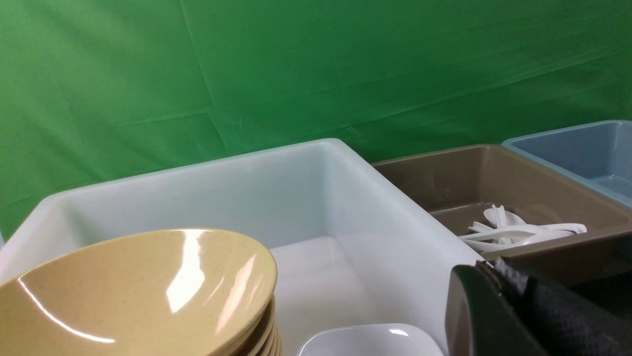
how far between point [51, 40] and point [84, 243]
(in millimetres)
Around 276mm, point to point.

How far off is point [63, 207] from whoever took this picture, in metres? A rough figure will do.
Somewhere near 0.61m.

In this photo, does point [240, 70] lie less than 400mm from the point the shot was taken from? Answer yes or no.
no

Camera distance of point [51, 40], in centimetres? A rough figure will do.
I'd say 60cm.

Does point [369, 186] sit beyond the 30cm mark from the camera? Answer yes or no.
yes

